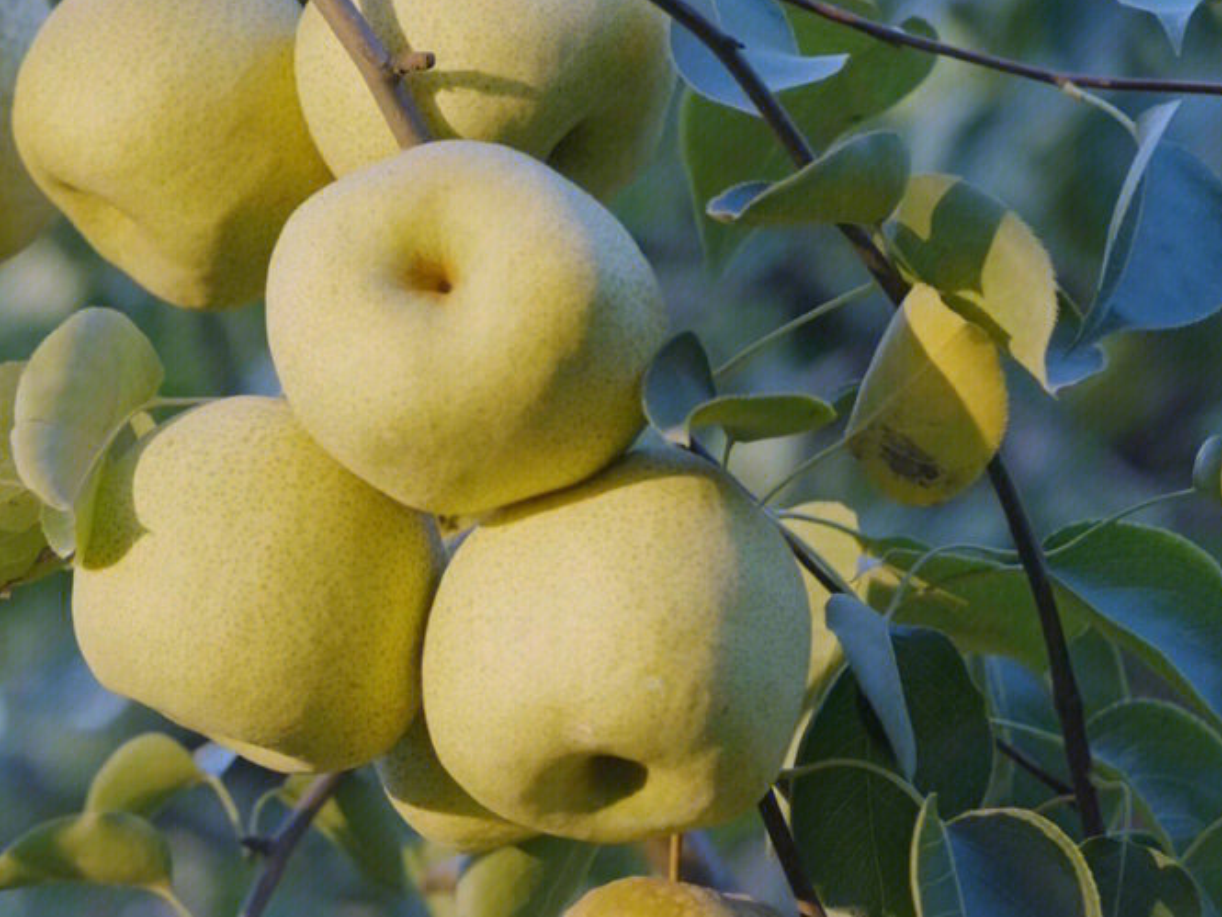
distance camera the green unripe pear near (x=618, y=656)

66.8 cm

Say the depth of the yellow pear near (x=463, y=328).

68.1 cm

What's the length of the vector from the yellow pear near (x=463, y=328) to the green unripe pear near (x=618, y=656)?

7.2 cm

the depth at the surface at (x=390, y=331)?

68.1 cm

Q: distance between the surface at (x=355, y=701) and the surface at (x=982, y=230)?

16.2 cm

